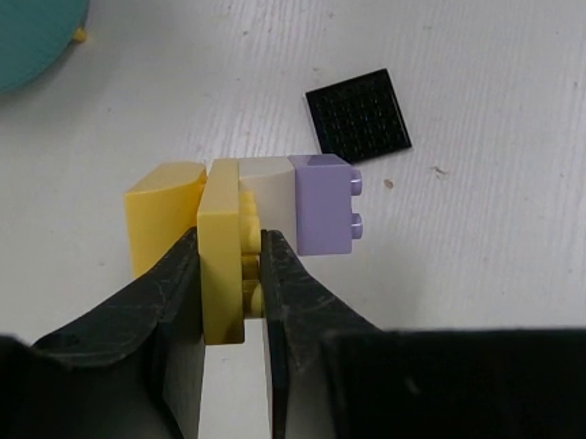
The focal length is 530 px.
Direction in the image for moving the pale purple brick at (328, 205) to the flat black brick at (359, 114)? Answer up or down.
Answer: up
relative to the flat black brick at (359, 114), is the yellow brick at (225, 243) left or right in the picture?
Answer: left
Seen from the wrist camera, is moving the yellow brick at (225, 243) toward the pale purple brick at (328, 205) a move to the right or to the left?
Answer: right
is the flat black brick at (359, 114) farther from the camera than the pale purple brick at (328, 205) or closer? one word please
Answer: farther
